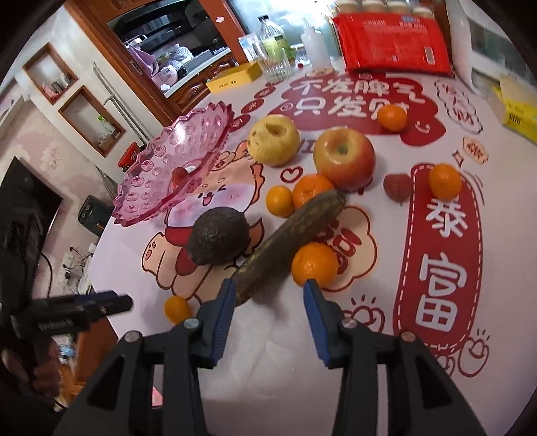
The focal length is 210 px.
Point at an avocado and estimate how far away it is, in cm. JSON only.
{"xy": [218, 238], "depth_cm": 19.3}
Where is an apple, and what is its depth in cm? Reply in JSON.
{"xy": [344, 153], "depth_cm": 18.0}
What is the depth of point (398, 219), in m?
0.18
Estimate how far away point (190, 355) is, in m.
0.06
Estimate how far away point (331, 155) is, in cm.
18.5
